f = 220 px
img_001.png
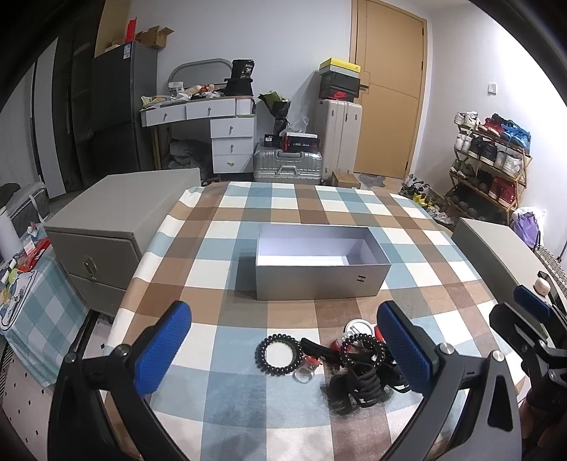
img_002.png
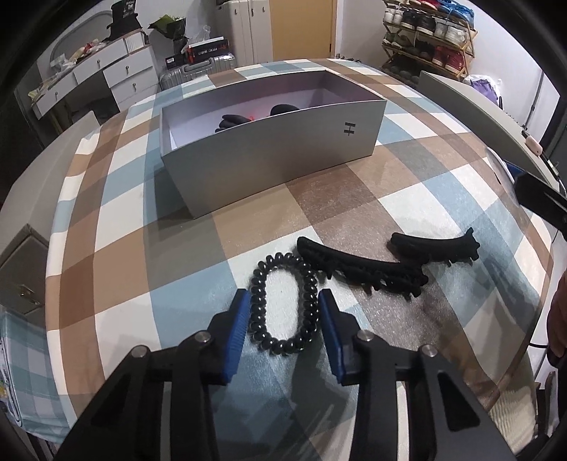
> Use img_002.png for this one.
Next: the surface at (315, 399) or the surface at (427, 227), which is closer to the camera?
Should be the surface at (315, 399).
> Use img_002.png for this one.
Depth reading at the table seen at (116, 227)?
It's 0.162 m away.
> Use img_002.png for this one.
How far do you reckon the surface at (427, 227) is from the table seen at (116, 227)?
0.279 m or so.
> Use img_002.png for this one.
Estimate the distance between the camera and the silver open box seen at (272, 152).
The depth is 0.146 m.
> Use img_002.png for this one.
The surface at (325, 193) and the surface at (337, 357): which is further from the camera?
That would be the surface at (325, 193).
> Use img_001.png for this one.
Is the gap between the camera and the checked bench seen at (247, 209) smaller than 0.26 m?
no
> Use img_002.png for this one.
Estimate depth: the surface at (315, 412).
I'd estimate 0.094 m.
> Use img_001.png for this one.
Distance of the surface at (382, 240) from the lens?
Depth: 0.430 m.
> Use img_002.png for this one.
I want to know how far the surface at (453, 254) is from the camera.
0.134 m, roughly.
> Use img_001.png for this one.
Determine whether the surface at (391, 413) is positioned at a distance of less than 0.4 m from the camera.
yes
